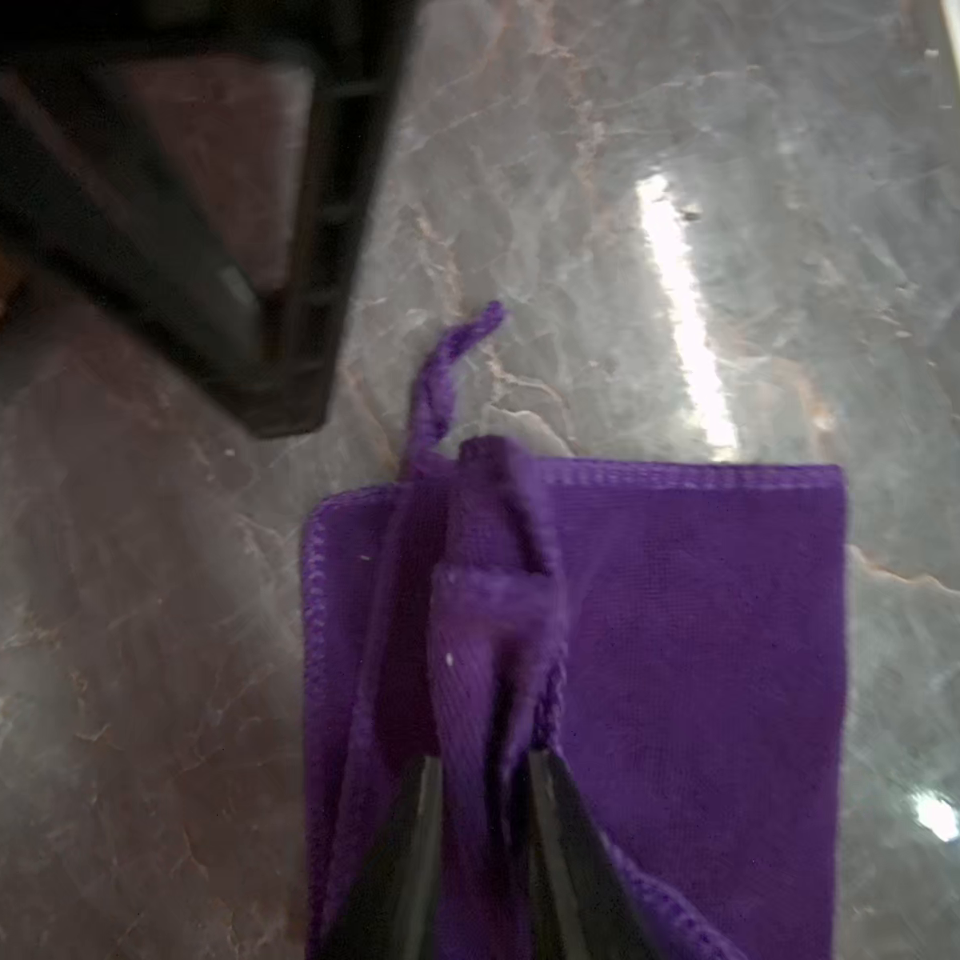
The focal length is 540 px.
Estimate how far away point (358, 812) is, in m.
0.154
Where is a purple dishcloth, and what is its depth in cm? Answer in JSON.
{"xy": [679, 565], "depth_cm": 15.0}
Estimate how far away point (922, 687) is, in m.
0.157
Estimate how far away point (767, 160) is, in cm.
15.2
